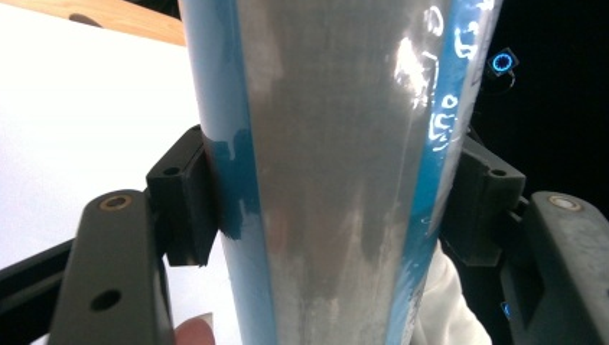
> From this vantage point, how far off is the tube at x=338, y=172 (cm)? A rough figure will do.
Somewhere near 7 cm.
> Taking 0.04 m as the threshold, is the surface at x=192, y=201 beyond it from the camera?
yes
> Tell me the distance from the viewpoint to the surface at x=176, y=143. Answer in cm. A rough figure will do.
About 9 cm from the camera.
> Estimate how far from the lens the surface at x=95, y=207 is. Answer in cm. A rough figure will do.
Its depth is about 7 cm.
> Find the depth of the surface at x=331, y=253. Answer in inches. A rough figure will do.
3 in or so.
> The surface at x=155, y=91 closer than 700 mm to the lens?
yes
